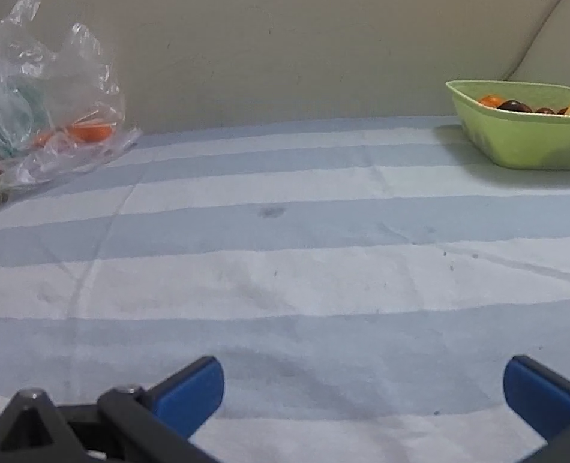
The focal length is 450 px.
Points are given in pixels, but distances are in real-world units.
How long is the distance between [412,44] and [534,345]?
1.348ft

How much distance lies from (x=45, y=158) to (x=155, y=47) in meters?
0.187

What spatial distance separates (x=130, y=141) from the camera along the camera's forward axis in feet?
1.637

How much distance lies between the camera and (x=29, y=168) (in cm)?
41.0

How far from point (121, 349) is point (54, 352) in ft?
0.145

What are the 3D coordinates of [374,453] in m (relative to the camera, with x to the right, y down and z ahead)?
(0.031, 0.083, 0.151)

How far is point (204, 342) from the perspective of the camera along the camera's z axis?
8.38 inches

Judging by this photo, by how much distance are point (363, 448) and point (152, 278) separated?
0.542ft

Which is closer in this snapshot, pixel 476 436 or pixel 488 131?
pixel 476 436

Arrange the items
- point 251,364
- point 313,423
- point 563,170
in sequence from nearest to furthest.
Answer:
point 313,423 → point 251,364 → point 563,170

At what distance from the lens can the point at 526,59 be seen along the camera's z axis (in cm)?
47.3

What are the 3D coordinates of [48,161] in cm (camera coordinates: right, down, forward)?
(-25.3, -7.4, 42.0)

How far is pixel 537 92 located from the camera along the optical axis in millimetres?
437

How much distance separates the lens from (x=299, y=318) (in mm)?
220

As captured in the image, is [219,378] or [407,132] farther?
[407,132]

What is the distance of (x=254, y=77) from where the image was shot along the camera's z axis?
515 mm

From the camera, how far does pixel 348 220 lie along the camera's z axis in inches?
11.57
